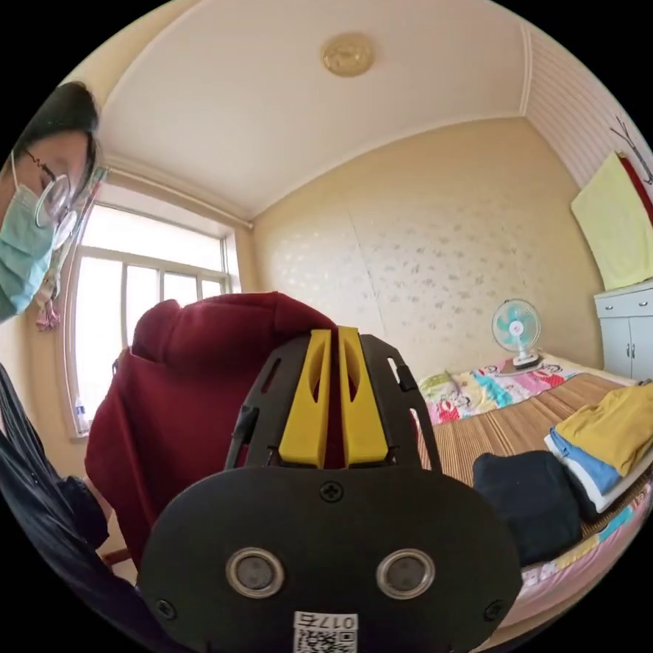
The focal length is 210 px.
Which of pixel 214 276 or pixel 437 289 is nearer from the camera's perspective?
pixel 437 289

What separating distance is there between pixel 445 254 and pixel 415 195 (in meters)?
0.725

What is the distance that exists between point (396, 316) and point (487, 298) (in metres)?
0.862

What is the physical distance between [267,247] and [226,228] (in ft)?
2.292

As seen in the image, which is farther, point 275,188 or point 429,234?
point 275,188

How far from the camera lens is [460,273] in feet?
5.203

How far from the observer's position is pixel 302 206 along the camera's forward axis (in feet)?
7.932

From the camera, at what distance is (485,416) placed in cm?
78.2

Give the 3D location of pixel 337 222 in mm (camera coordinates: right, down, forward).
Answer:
(123, -1178, 2167)

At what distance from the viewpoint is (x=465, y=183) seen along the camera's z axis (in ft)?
4.904

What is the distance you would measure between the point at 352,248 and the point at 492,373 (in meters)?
1.769

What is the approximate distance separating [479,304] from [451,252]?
21.10 inches

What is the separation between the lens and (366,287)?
1.997m

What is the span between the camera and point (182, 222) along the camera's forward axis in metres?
2.169

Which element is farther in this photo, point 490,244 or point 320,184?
point 320,184

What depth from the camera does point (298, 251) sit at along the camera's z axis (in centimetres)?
239.2

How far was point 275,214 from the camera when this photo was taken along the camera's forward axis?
2.633 m

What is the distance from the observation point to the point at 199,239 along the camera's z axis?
2.382m

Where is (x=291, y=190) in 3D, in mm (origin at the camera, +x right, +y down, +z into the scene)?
(-520, -1975, 2617)

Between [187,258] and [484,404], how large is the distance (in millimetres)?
3187

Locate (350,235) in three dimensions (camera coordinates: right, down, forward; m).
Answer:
(0.253, -0.979, 2.092)
